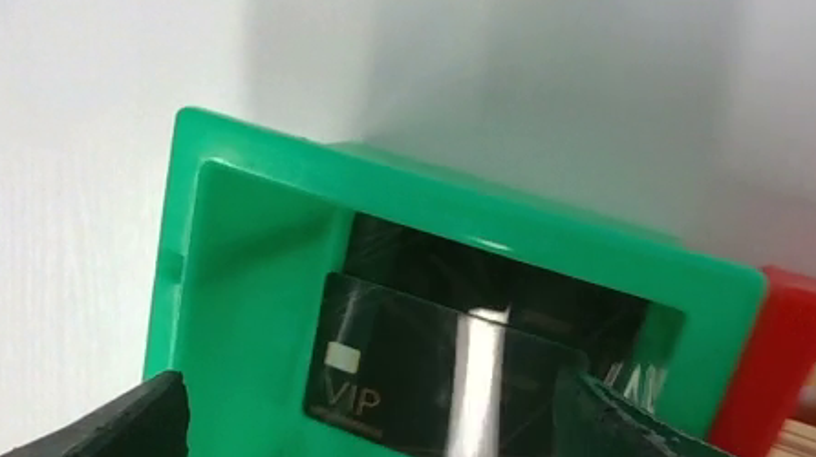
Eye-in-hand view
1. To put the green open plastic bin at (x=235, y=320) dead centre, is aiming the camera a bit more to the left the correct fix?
Yes.
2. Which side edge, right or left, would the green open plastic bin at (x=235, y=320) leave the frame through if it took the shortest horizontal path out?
Left.
